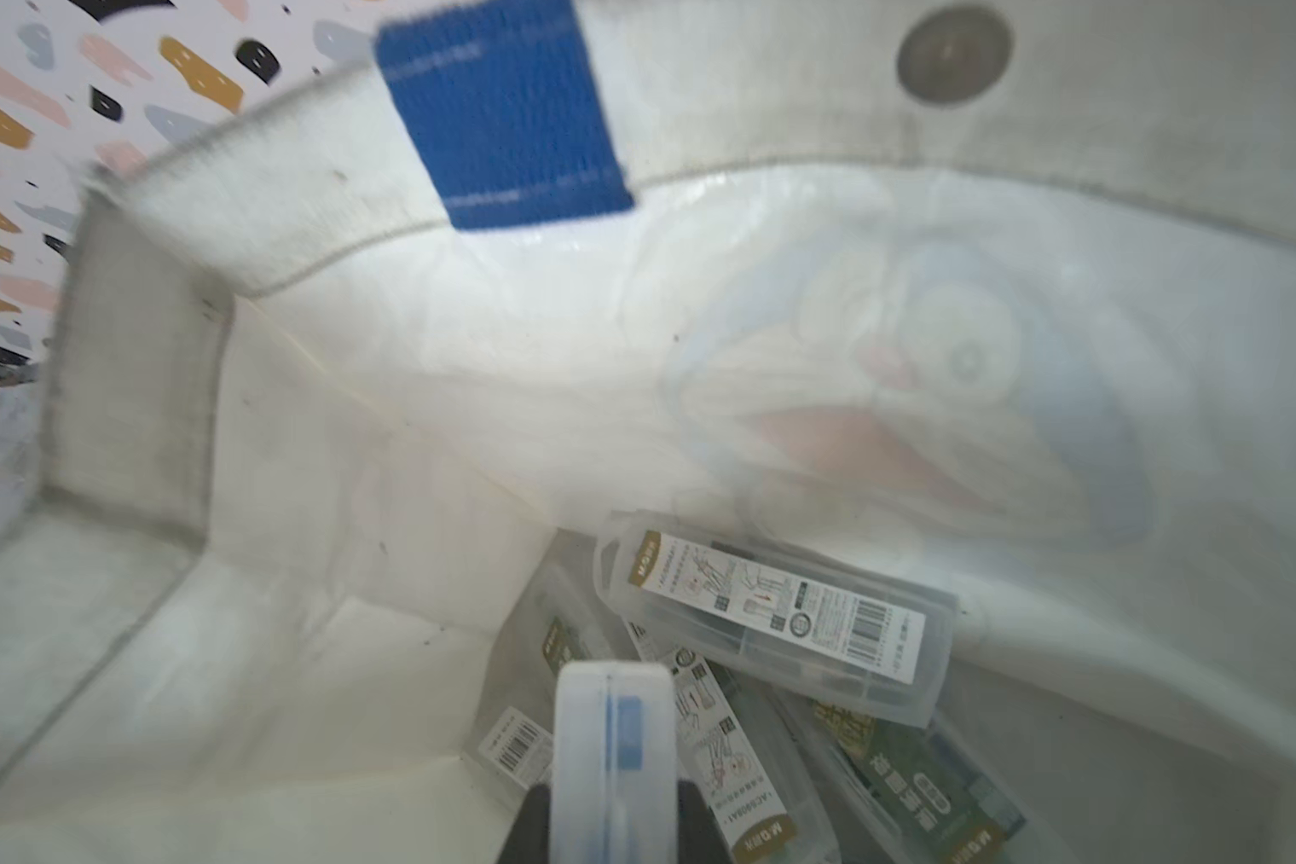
Okay, and how long is the printed barcode label @ (838, 623) (cm)?
Roughly 10.9 cm at its longest.
how far away is the printed barcode label @ (838, 623) from the camera in this shot
Give it in cm.
Somewhere near 20.9 cm.
